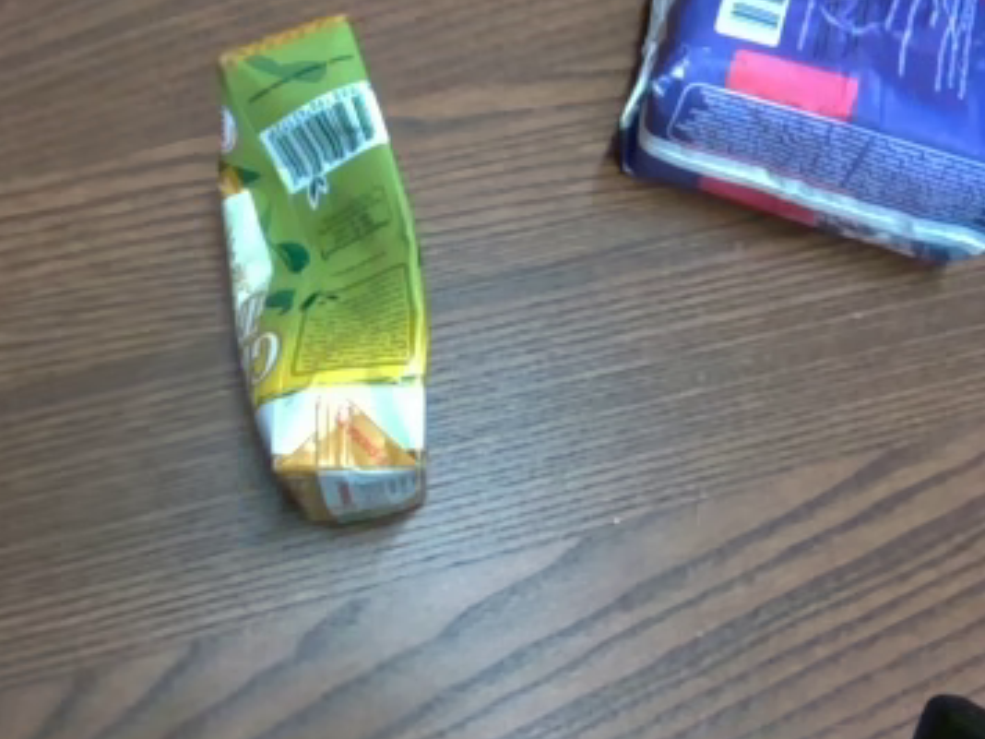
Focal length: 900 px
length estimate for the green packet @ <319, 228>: 13.6 cm
